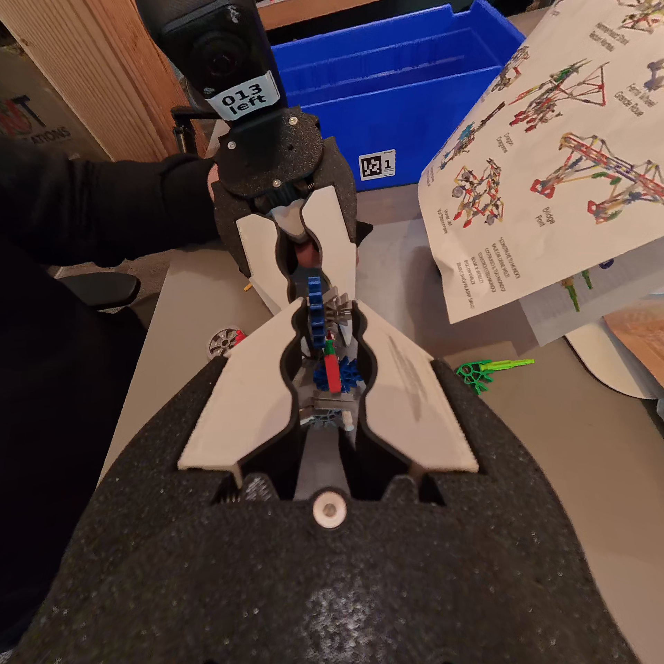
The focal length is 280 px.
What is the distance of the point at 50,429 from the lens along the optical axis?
0.252 meters

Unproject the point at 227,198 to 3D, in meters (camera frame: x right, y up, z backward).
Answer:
(-0.071, 0.090, -0.187)

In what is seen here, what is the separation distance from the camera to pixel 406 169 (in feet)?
1.067

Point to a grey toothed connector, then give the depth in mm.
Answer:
(338,305), 142 mm

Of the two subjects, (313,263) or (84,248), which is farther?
(84,248)

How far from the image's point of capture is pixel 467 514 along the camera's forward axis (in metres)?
0.054

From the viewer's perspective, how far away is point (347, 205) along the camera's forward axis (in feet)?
0.575

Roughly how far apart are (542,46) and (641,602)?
29.7 centimetres

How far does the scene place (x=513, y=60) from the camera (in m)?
0.175

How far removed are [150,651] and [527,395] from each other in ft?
0.748

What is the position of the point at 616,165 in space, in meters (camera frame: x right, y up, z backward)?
(0.112, 0.066, -0.110)

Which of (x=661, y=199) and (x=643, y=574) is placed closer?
(x=661, y=199)

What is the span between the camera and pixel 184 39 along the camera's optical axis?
115mm

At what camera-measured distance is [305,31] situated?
580mm

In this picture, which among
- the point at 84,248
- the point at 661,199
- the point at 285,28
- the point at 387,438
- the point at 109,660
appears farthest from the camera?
the point at 285,28

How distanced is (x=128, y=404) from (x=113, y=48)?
657mm

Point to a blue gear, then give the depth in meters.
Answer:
(314,312), 0.138 meters

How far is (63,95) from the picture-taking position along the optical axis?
55.4 centimetres

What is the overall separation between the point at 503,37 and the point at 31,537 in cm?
65.3
